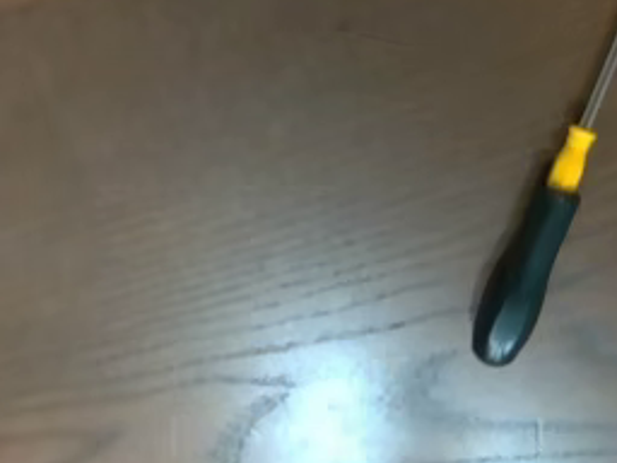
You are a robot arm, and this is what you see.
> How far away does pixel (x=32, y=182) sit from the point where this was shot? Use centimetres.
34 centimetres.
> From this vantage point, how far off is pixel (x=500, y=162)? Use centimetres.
30 centimetres.
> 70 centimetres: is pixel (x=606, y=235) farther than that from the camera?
No.
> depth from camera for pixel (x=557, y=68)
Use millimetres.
286 millimetres.
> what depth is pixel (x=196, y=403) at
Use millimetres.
355 millimetres.
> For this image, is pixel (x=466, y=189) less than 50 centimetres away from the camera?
Yes.
